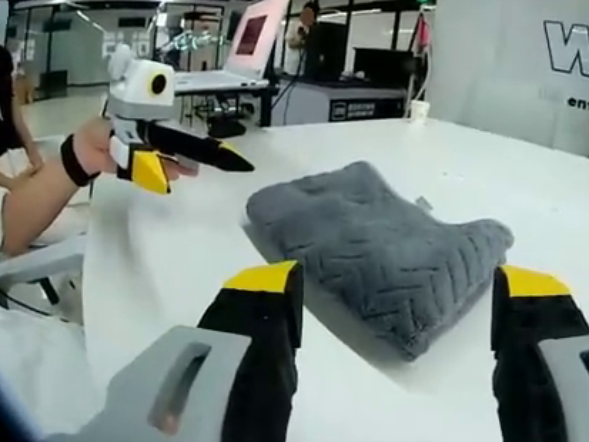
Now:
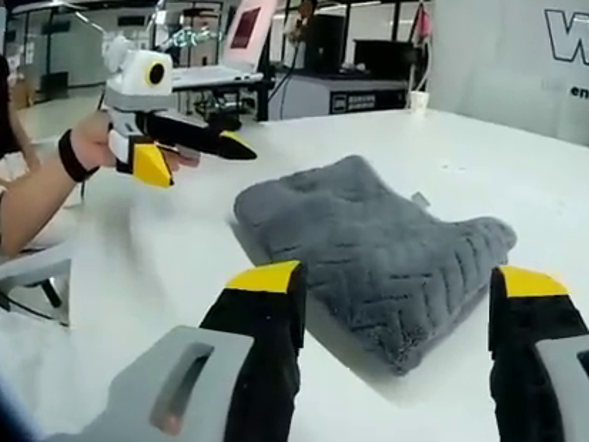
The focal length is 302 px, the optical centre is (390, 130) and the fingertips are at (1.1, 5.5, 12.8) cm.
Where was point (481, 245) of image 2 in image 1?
[482, 244]
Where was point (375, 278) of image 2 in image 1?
[387, 271]
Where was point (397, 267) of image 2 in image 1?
[406, 262]
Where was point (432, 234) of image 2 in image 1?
[437, 233]
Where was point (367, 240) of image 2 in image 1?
[377, 237]
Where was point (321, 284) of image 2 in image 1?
[336, 276]
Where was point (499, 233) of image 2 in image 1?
[499, 233]
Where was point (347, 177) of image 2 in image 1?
[354, 181]
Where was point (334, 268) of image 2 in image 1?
[347, 263]
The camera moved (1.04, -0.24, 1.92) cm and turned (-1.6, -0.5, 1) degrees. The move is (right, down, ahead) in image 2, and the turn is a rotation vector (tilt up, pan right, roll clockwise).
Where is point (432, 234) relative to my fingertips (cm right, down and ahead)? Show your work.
Same point in image 1: (437, 233)
Lens distortion: small
Without the rotation = (437, 233) rotated by (1.6, 0.5, -1) degrees = (441, 223)
Parallax in y = 223 - 234 = -11 px
Pixels from centre = 223 - 130 = 93 px
Depth = (focal length · move down - pixels from centre · move ahead) / parallax = (302 · (-0.24) - 93 · 1.92) / (-11) = (-72.48 - 178.56) / (-11) = -251.04 / (-11) = 22.8 cm
Right of the camera ≈ 3.4 cm
Down from the camera ≈ 8.3 cm
From the fingertips = (right, down, depth) - fingertips = (3.4, 8.3, 22.8) - (1.1, 5.5, 12.8) = (2.3, 2.8, 10.0) cm
Would closing now pinch that exact spot? no
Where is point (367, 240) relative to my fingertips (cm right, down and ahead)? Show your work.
Same point in image 1: (377, 237)
Lens distortion: small
Without the rotation = (377, 237) rotated by (1.6, 0.5, -1) degrees = (382, 228)
Parallax in x = 382 - 367 = 15 px
Pixels from centre = 382 - 390 = -8 px
Depth = (focal length · move right - pixels from centre · move ahead) / parallax = (302 · 1.04 - (-8) · 1.92) / 15 = (314.08 - (-15.36)) / 15 = 329.44 / 15 = 22.0 cm
Right of the camera ≈ -1.7 cm
Down from the camera ≈ 8.4 cm
From the fingertips = (right, down, depth) - fingertips = (-1.7, 8.4, 22.0) - (1.1, 5.5, 12.8) = (-2.8, 2.9, 9.2) cm
Would closing now pinch that exact spot? no
